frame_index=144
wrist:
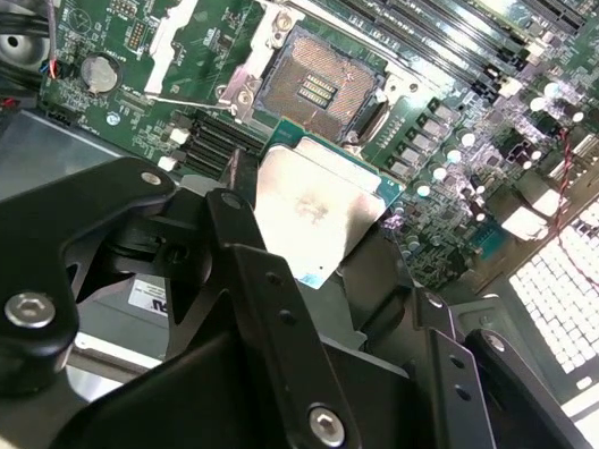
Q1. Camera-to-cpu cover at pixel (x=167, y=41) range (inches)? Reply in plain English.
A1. Roughly 7.7 inches from the viewpoint.

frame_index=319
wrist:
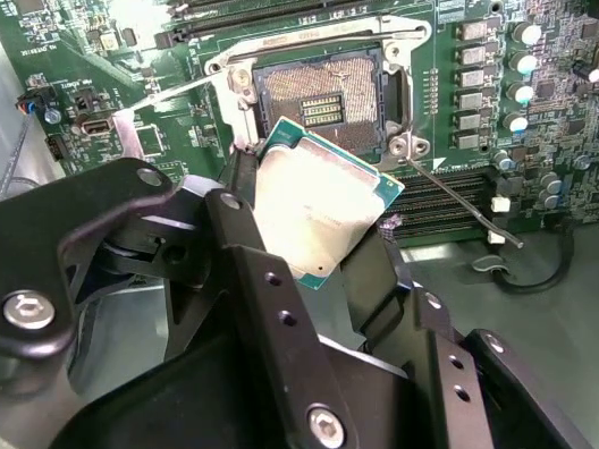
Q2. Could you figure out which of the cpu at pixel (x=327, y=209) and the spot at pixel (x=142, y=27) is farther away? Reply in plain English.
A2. The spot at pixel (x=142, y=27) is further.

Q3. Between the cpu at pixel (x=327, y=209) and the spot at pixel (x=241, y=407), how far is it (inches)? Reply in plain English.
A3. Around 3.5 inches, point to point.

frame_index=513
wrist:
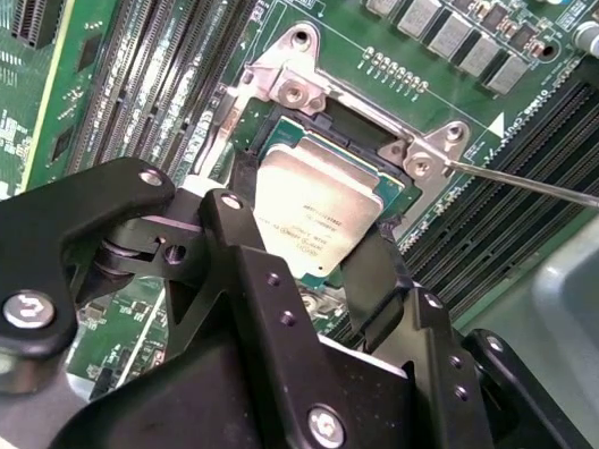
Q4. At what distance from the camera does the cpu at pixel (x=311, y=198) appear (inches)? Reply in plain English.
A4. Looks like 5.7 inches.

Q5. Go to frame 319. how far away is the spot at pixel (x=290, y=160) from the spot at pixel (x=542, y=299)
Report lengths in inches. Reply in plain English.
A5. Best guess: 6.4 inches.

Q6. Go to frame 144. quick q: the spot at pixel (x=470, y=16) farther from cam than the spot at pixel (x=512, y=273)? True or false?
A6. False

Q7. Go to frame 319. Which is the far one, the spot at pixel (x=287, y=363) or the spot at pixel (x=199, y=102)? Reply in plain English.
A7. The spot at pixel (x=199, y=102), it's more distant.

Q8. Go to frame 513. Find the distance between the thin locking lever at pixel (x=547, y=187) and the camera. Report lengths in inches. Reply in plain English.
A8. The thin locking lever at pixel (x=547, y=187) sits about 4.4 inches away.

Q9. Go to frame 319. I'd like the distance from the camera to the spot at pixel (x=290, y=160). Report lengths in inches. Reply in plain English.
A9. Roughly 5.4 inches.

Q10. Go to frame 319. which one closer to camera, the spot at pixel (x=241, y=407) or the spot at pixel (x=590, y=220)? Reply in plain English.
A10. The spot at pixel (x=241, y=407) is closer.

